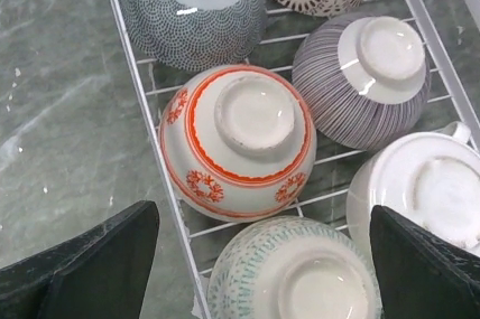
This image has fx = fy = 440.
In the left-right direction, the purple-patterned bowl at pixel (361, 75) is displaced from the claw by 6.2 centimetres to the right.
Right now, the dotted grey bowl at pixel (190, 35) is 19.0 centimetres from the gripper tips.
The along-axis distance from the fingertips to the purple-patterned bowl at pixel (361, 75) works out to 16.0 centimetres.
